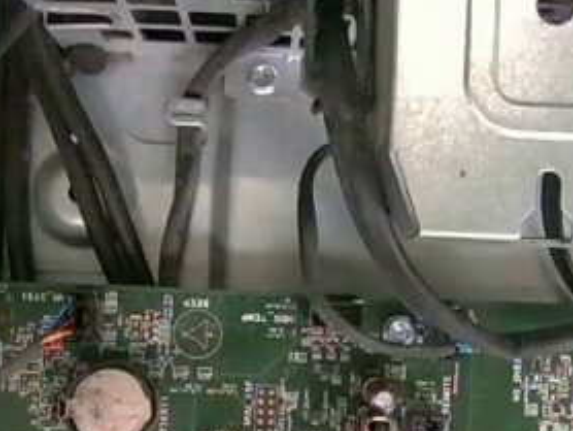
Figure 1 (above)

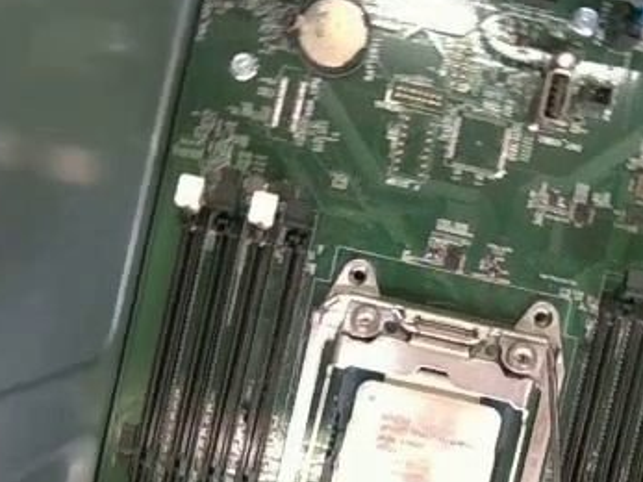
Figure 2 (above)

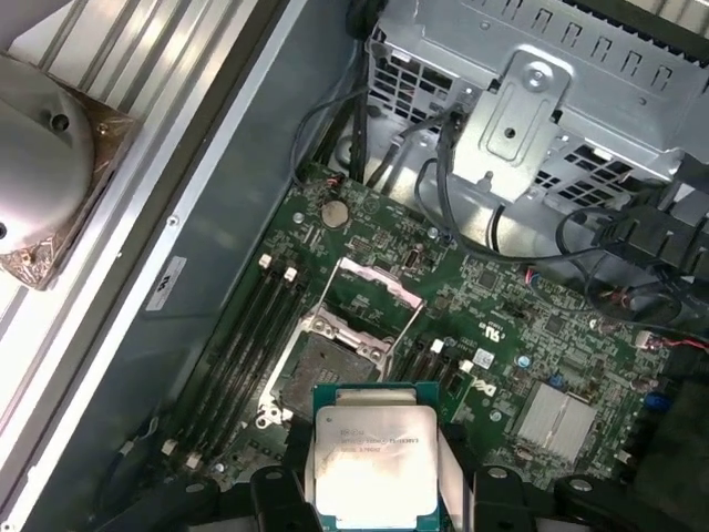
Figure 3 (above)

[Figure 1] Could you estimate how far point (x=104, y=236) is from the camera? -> approx. 21.4 cm
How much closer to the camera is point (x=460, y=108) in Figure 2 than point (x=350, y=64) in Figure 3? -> 11.6 cm
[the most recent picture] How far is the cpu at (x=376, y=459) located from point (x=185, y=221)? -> approx. 11.9 cm
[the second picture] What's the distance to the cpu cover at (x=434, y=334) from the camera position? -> approx. 20.9 cm
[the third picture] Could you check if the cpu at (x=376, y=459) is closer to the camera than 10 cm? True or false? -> false
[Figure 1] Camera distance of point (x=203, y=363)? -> approx. 20.3 cm
